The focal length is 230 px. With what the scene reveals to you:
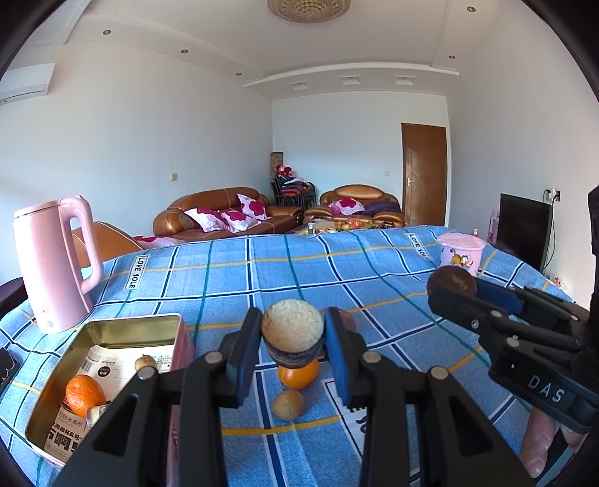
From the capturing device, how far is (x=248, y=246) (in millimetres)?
457

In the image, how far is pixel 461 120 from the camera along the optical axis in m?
2.551

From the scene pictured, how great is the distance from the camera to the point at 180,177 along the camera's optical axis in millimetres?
2527

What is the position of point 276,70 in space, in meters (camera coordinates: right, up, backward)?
(-0.267, 3.071, -2.861)

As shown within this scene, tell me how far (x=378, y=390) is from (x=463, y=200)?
424.0 centimetres

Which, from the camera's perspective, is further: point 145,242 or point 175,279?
point 145,242

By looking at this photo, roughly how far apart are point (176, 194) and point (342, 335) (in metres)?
2.943

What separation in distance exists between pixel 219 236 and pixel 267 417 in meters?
2.086

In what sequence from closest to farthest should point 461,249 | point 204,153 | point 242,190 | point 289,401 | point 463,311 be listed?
point 463,311
point 289,401
point 461,249
point 204,153
point 242,190

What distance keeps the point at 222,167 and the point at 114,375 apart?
11.448 ft

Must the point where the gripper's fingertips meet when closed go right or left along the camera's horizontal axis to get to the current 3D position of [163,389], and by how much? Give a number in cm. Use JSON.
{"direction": "left", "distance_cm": 4.6}

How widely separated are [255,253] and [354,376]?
38.4cm

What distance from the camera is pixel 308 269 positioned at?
0.419m

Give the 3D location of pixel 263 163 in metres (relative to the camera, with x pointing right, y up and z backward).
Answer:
(-0.574, 1.798, -4.161)

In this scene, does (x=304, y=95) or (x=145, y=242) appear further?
(x=304, y=95)

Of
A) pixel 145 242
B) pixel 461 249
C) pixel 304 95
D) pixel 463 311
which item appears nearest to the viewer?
pixel 463 311

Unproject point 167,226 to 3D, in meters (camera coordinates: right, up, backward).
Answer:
(-1.321, 0.312, -2.150)

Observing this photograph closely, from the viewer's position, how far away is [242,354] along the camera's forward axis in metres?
0.082

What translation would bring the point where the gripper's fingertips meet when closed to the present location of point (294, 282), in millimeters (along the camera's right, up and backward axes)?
(3, -9, -254)

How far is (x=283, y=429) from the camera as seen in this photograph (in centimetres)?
14.7

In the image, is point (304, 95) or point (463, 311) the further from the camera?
point (304, 95)

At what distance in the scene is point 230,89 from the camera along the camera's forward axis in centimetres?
297.6

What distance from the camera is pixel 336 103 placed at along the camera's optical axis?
3.693m

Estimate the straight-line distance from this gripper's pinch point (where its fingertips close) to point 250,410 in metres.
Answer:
0.111

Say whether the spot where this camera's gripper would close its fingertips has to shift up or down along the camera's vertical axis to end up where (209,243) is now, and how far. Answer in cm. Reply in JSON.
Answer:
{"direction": "up", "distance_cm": 6.1}

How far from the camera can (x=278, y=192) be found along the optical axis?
4077 millimetres

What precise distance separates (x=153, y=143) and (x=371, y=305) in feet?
9.187
